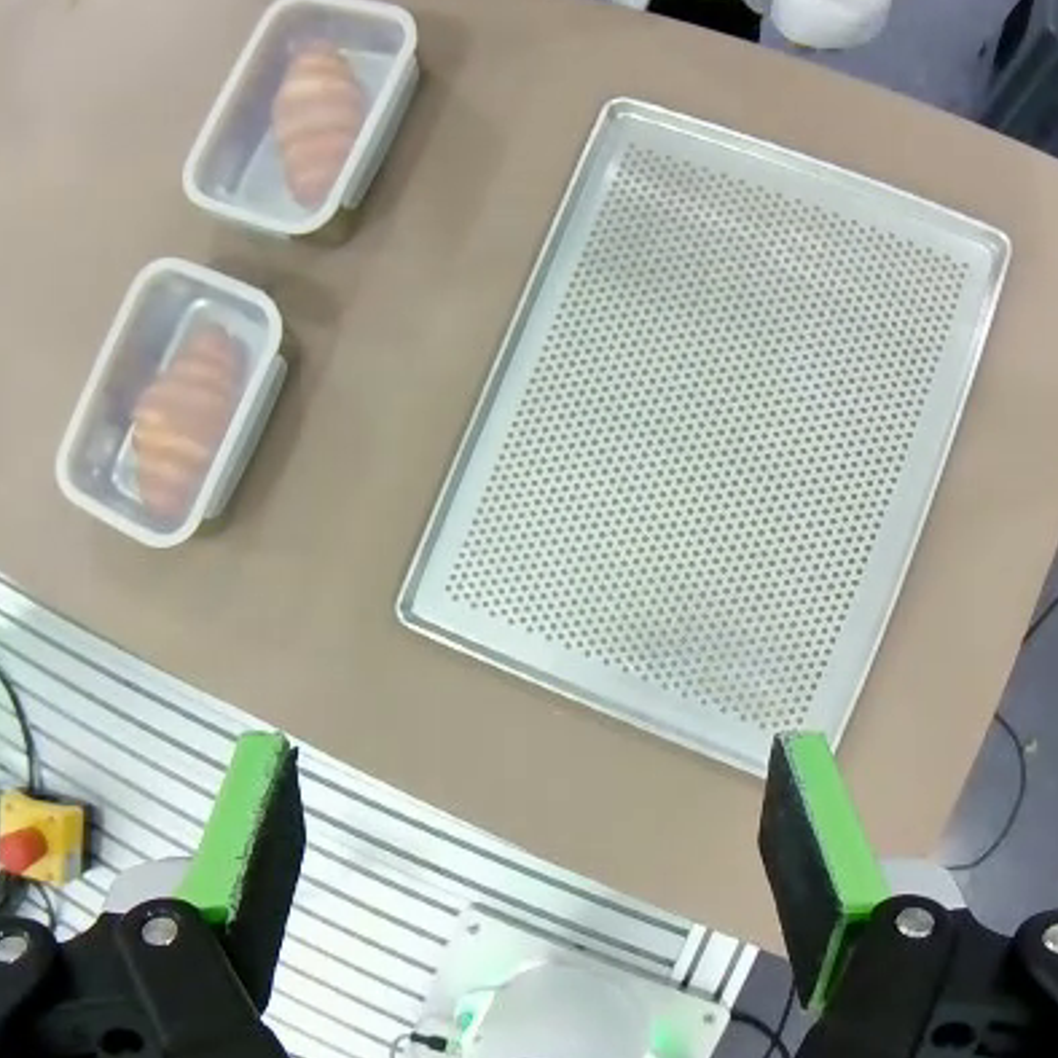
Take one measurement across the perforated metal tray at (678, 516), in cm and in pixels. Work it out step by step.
Physical size ≈ 30.8 cm
Opposite edges: (500, 351), (921, 519)
Size in pixels = √((921 - 500)² + (519 - 351)²) = 453 px
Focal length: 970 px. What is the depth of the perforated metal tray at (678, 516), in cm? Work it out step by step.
Depth = focal length · physical size / size in pixels = 970 · 30.8 / 453 = 66.0 cm
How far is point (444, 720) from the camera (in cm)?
65.3
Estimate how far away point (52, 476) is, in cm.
72.5
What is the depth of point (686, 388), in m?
0.648
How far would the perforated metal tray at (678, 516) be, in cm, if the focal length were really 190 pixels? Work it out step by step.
Depth = focal length · physical size / size in pixels = 190 · 30.8 / 453 = 12.9 cm
